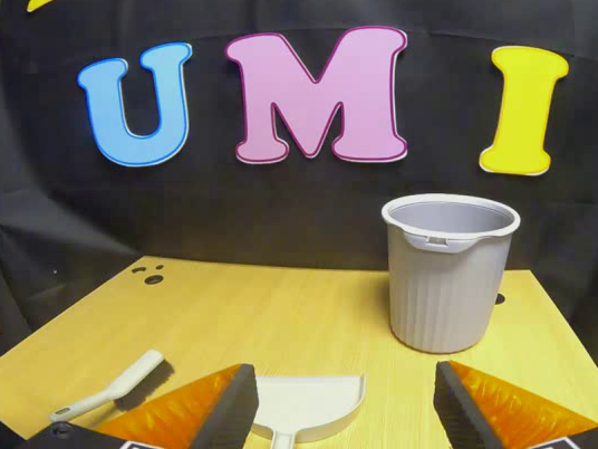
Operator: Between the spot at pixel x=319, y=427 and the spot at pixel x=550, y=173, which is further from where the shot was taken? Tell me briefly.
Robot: The spot at pixel x=550, y=173.
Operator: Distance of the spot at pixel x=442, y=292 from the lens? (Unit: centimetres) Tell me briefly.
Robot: Approximately 48.4 cm.
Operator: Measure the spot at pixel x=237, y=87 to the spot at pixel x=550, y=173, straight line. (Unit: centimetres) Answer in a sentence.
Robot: My estimate is 69.3 cm.
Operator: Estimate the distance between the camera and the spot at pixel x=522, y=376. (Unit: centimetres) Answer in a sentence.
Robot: The depth is 43.8 cm.
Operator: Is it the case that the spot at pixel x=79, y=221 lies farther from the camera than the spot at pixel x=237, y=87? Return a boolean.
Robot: true
